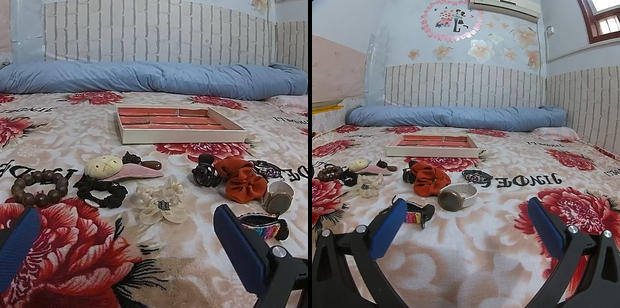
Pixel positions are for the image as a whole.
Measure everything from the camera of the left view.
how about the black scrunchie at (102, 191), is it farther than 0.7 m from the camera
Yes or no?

no

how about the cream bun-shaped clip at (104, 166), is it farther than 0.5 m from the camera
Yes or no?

no

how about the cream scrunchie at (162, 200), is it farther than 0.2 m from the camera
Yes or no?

yes

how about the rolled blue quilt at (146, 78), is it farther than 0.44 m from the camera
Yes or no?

yes

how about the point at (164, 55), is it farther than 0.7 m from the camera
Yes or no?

yes

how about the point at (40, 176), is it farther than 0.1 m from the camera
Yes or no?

yes

